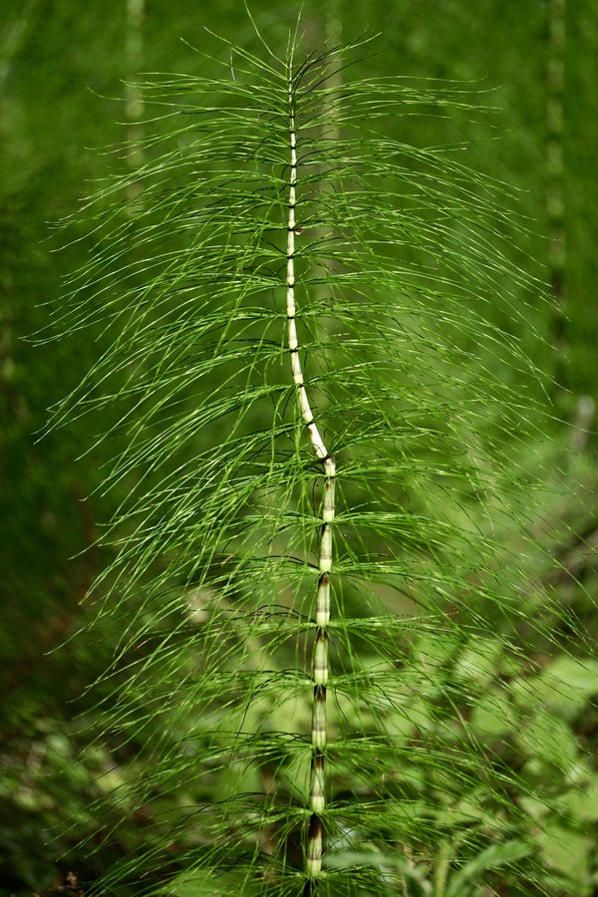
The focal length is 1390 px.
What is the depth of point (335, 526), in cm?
114.8
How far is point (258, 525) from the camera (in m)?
1.12
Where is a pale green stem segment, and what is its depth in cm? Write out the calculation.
Pixel: (328, 544)
Opposite edges: (292, 84), (310, 891)
Size in pixels = √((310 - 292)² + (891 - 84)²) = 807 px
Physical size ≈ 65.0 cm
Depth = focal length × physical size / size in pixels = 1390 × 65.0 / 807 = 112.0 cm
